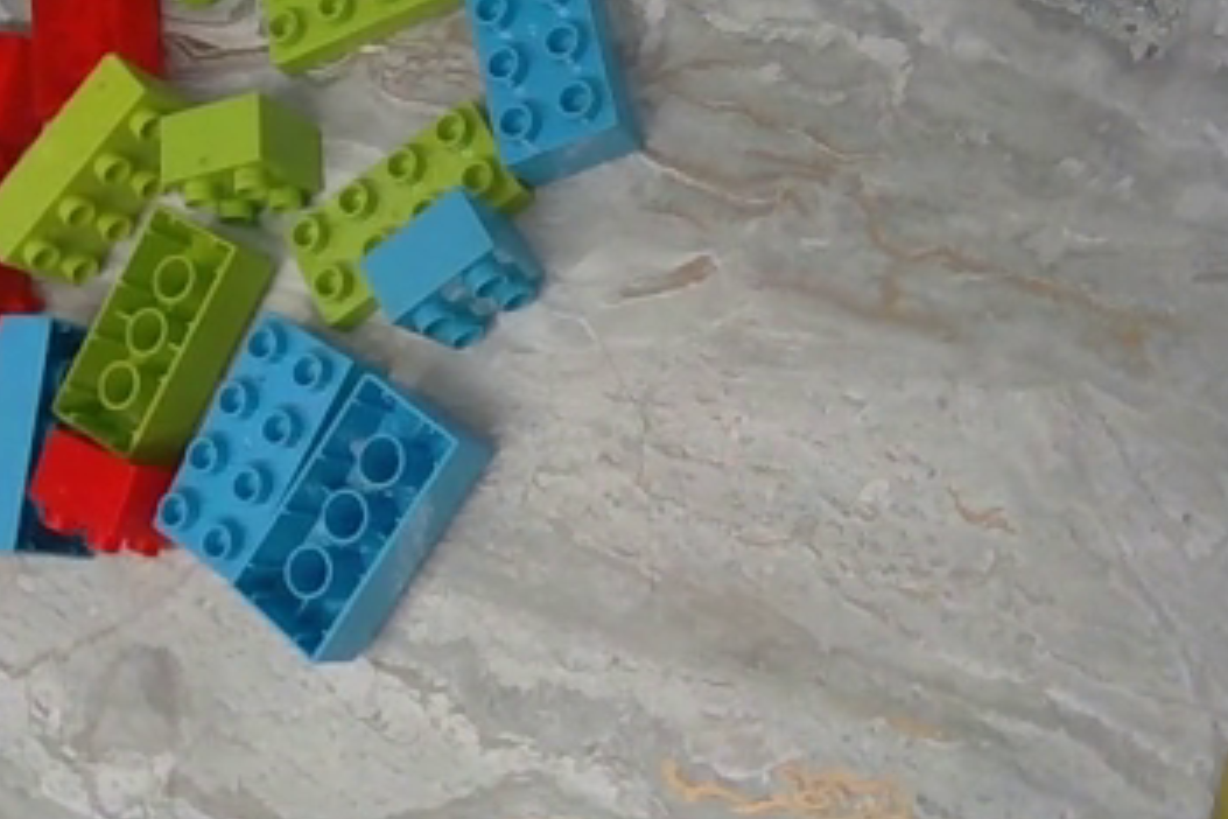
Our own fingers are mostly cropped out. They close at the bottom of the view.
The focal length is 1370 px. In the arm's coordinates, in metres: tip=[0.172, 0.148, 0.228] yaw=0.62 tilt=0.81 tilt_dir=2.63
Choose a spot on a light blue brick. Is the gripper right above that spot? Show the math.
Light blue brick: at (565, 113)
Going straight down, the gripper lands at: (968, 722)
Gap right in the image ≈ -0.074 m
Gap up in the image ≈ 0.140 m
Image right, in the arm's axes = (cos(yaw), sin(yaw)) = (cos(0.62), sin(0.62)) = (0.814, 0.581)
Image up, in the arm's axes = (-sin(yaw), cos(yaw)) = (-0.581, 0.814)
Move = gap right × image right + gap up × image up = -0.074 × (0.814, 0.581) + 0.140 × (-0.581, 0.814) = (-0.142, 0.071) m
New position = tip + move = (0.172, 0.148) + (-0.142, 0.071) = (0.030, 0.219) m
Distance to move = √((-0.142)² + 0.071²) = 0.159 m
Lined up (within 0.02 m)? 0.159 ≥ 0.02, so no
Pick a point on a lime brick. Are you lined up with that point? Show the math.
Lime brick: at (456, 155)
Going straight down, the gripper lands at: (968, 722)
Gap right in the image ≈ -0.110 m
Gap up in the image ≈ 0.140 m
Image right, in the arm's axes = (cos(yaw), sin(yaw)) = (cos(0.62), sin(0.62)) = (0.814, 0.581)
Image up, in the arm's axes = (-sin(yaw), cos(yaw)) = (-0.581, 0.814)
Move = gap right × image right + gap up × image up = -0.110 × (0.814, 0.581) + 0.140 × (-0.581, 0.814) = (-0.171, 0.050) m
New position = tip + move = (0.172, 0.148) + (-0.171, 0.050) = (0.001, 0.198) m
Distance to move = √((-0.171)² + 0.050²) = 0.178 m
Lined up (within 0.02 m)? 0.178 ≥ 0.02, so no
